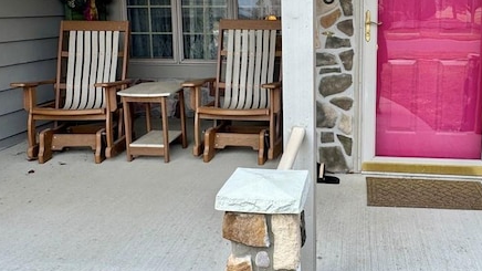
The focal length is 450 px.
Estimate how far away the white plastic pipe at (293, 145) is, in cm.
164.4
